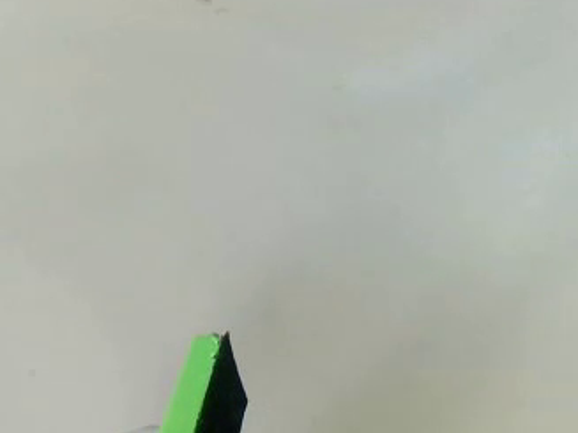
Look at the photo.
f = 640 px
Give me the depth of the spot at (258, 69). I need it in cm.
35.4 cm
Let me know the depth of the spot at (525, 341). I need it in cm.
34.1 cm
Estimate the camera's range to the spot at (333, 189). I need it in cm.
35.2 cm
